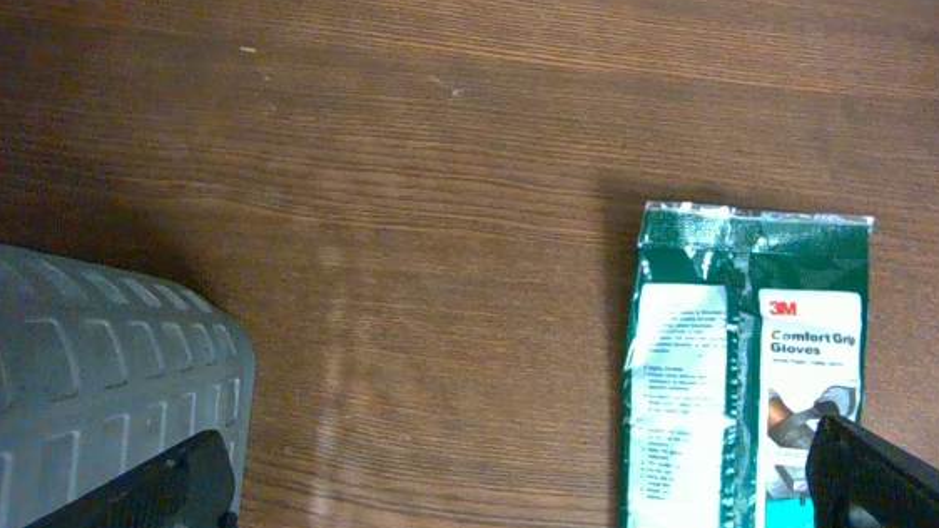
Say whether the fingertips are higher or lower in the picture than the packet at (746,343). lower
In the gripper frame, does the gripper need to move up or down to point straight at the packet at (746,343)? down
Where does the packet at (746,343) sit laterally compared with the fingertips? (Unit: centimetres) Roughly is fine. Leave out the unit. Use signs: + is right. 13
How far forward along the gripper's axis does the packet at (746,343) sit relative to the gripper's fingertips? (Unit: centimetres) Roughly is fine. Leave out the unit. 18
